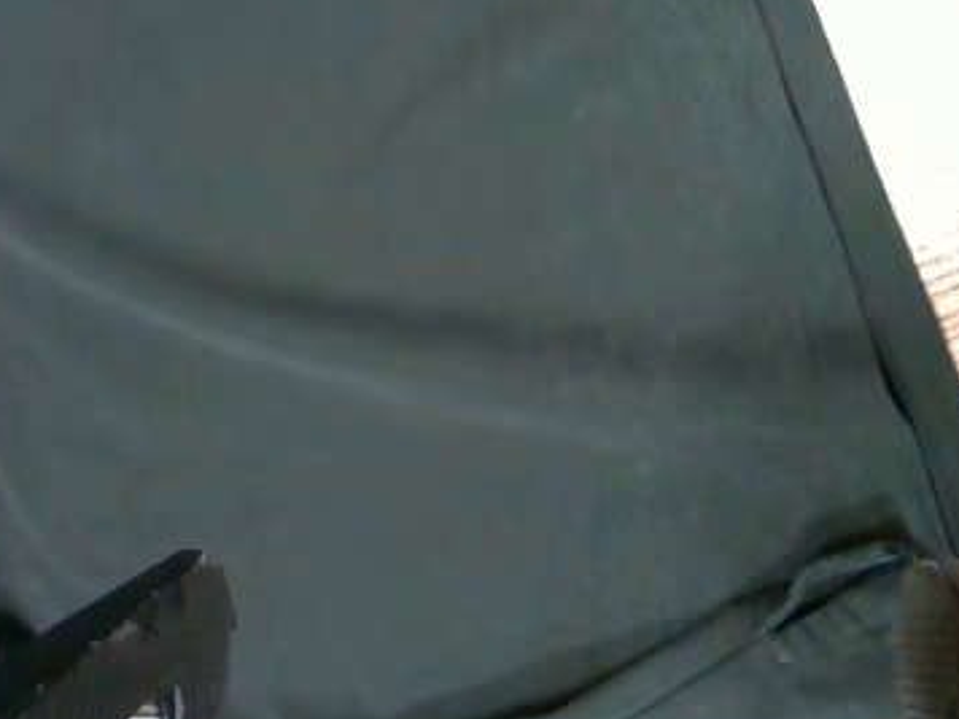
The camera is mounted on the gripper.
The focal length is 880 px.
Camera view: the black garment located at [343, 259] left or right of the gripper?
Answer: left
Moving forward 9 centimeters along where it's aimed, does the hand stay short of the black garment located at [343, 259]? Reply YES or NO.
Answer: YES
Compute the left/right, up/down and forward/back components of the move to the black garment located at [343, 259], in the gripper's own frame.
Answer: left by 7.0 centimeters / down by 3.8 centimeters / forward by 18.4 centimeters
